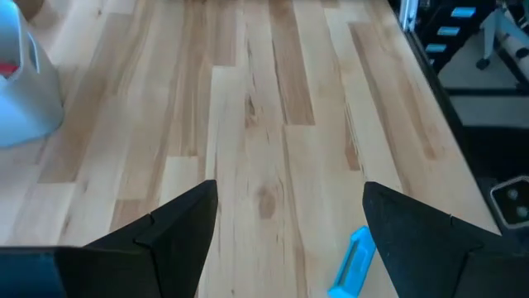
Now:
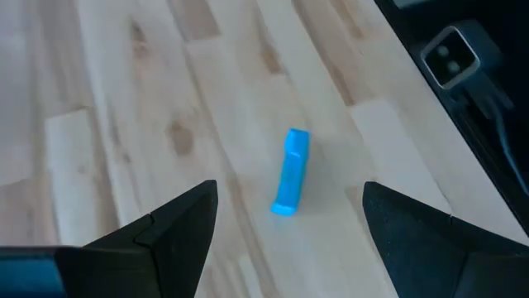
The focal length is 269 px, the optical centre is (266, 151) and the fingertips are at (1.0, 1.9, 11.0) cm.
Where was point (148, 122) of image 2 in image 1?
[242, 181]
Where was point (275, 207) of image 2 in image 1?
[336, 291]
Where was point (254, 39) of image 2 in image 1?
[342, 138]
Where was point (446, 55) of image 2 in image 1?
[515, 198]
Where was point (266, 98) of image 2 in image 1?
[342, 189]
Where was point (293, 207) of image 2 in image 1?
[355, 295]
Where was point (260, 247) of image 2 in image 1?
out of view
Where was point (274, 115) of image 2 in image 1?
[346, 205]
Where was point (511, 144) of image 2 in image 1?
out of view
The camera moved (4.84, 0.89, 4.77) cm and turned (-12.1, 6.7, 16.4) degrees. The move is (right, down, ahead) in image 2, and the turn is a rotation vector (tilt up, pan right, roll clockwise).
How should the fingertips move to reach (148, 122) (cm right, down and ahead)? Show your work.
In image 1: (242, 181)
Lens distortion: small
With the camera's turn undone = (242, 181) rotated by (12.1, -6.7, -16.4) degrees = (212, 135)
Shift in x = 212 − 148 = 64 px
Pixels from centre = 212 − 266 = -54 px
Depth = (focal length × move right − pixels from centre × move ahead) / shift = (269 × 4.84 − (-54) × 4.77) / 64 = (1301.96 − (-257.58)) / 64 = 1559.54 / 64 = 24.4 cm
Right of the camera = (x − centre x) × depth / focal length = (148 − 266) × 24.4 / 269 = -10.7 cm
Down from the camera = (y − centre y) × depth / focal length = (122 − 151) × 24.4 / 269 = -2.6 cm
From the fingertips = (right, down, depth) − fingertips = (-10.7, -2.6, 24.4) − (1.0, 1.9, 11.0) = (-11.7, -4.5, 13.4) cm
Between the fingers? no
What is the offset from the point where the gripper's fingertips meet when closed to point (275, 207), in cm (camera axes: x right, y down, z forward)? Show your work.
In image 1: (336, 291)
Lens distortion: small
With the camera's turn undone = (336, 291) rotated by (12.1, -6.7, -16.4) degrees = (325, 205)
Shift in x = 325 − 275 = 50 px
Pixels from centre = 325 − 266 = 59 px
Depth = (focal length × move right − pixels from centre × move ahead) / shift = (269 × 4.84 − 59 × 4.77) / 50 = (1301.96 − 281.43) / 50 = 1020.53 / 50 = 20.4 cm
Right of the camera = (x − centre x) × depth / focal length = (275 − 266) × 20.4 / 269 = 0.7 cm
Down from the camera = (y − centre y) × depth / focal length = (207 − 151) × 20.4 / 269 = 4.2 cm
From the fingertips = (right, down, depth) − fingertips = (0.7, 4.2, 20.4) − (1.0, 1.9, 11.0) = (-0.3, 2.3, 9.4) cm
Between the fingers? no
